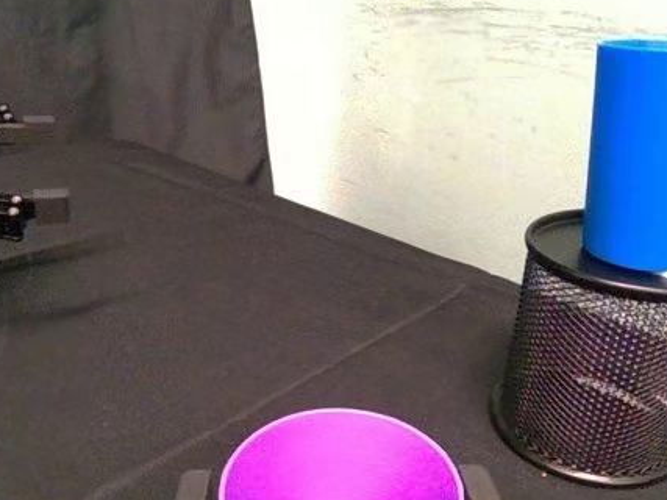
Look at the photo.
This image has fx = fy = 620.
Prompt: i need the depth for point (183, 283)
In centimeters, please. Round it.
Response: The camera is 44 centimeters from point (183, 283).

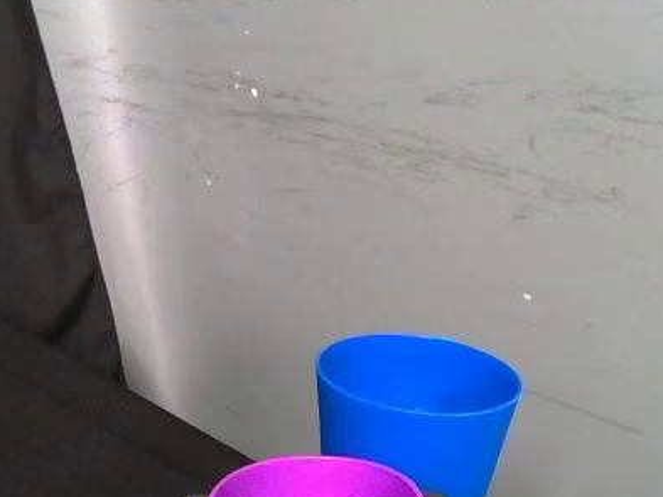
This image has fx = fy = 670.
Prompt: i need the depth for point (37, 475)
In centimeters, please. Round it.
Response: The camera is 41 centimeters from point (37, 475).

